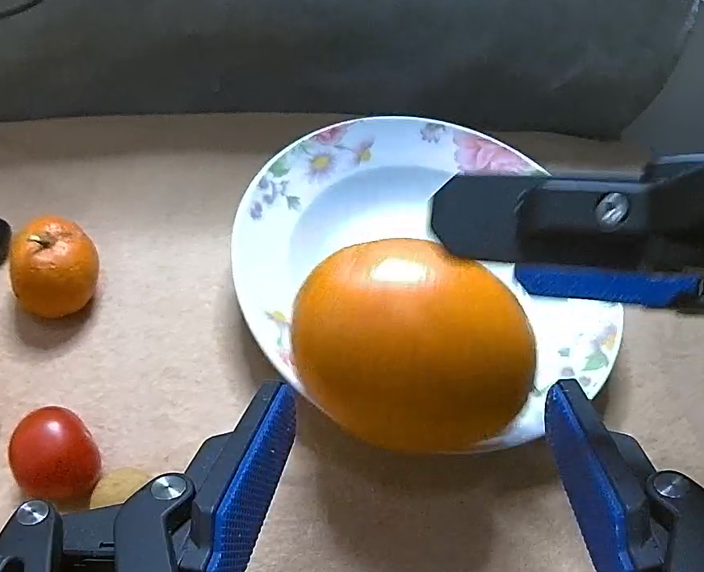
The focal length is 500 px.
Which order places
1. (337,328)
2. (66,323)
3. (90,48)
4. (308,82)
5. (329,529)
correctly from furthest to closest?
(308,82)
(90,48)
(66,323)
(329,529)
(337,328)

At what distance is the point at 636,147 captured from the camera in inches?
16.40

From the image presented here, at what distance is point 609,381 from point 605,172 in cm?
21.8

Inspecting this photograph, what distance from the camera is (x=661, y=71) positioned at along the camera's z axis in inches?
13.42

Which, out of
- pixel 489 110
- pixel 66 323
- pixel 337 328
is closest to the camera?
pixel 337 328

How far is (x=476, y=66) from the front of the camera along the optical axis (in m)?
0.32

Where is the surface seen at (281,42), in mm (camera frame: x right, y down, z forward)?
(-47, -147, 277)

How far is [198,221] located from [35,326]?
0.10m

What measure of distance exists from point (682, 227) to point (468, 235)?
0.144 feet

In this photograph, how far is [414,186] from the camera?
26.9 centimetres

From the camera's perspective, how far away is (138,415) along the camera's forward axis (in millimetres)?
170

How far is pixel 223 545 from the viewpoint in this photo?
72 mm

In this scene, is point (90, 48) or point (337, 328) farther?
point (90, 48)

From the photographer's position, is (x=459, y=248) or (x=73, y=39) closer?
(x=459, y=248)

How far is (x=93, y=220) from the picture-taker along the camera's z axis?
0.728ft

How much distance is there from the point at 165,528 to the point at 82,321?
147 mm

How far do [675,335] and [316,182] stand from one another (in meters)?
0.23

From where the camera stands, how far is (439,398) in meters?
0.12

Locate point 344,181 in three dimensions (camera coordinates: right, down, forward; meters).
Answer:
(-0.005, -0.054, 0.255)

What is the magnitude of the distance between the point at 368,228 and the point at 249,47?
5.40 inches

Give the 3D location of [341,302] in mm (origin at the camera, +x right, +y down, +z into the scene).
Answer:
(-3, 4, 125)

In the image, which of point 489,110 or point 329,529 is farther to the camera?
point 489,110

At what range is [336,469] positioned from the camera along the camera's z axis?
0.572 ft
